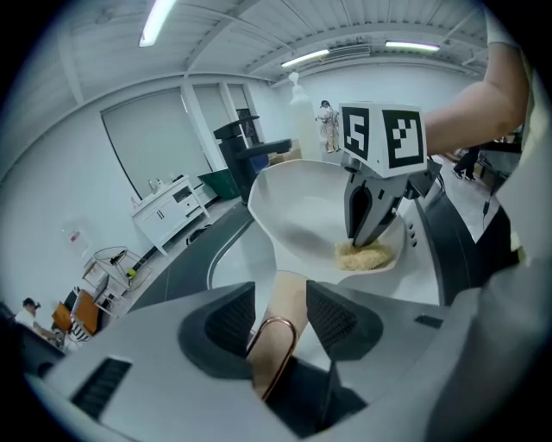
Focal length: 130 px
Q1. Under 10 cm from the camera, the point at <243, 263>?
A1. No.

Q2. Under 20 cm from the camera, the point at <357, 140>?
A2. Yes.

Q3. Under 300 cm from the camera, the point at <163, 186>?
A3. Yes.

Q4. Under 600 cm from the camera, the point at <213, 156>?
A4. Yes.

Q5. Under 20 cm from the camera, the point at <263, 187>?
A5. No.

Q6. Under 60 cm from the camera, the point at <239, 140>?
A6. Yes.

